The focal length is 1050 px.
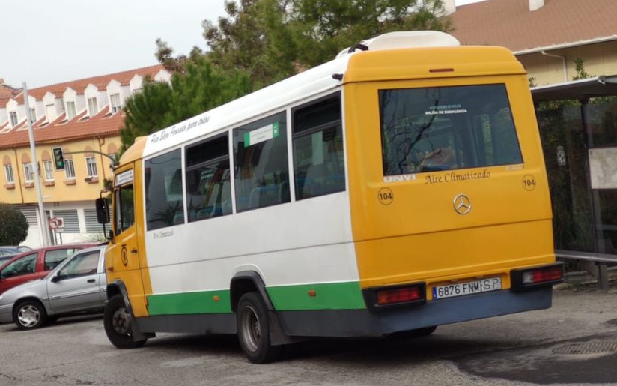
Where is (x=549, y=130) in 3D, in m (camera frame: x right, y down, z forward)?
(3.48, -0.90, 15.13)

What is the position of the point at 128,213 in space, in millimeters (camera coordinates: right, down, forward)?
(-2364, 265, 13878)

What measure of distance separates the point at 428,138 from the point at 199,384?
10.7 feet

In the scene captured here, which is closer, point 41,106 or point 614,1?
point 614,1

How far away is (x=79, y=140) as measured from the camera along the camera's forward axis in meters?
61.5

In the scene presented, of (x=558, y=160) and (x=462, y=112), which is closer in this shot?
(x=462, y=112)

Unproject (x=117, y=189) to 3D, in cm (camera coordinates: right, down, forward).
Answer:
(-254, -5, 1411)

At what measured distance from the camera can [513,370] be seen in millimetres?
8619

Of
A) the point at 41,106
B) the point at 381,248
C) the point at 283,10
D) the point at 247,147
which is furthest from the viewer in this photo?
the point at 41,106

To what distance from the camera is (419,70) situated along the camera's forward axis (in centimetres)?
931

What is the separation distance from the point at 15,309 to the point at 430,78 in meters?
14.6

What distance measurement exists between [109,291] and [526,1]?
1268 inches

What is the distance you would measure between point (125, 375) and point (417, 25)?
43.8 ft

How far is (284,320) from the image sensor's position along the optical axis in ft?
34.2

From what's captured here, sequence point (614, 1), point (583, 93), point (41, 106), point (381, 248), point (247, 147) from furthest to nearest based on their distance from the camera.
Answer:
point (41, 106) > point (614, 1) > point (583, 93) > point (247, 147) > point (381, 248)

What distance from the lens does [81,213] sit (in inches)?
2462

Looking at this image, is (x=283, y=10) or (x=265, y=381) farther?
(x=283, y=10)

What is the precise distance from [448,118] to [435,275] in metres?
1.39

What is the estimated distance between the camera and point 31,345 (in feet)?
55.8

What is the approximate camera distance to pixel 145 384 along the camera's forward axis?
10.6m

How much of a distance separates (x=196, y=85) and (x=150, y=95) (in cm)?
144

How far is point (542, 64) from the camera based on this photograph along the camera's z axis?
3539 centimetres

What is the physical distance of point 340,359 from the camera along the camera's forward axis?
428 inches
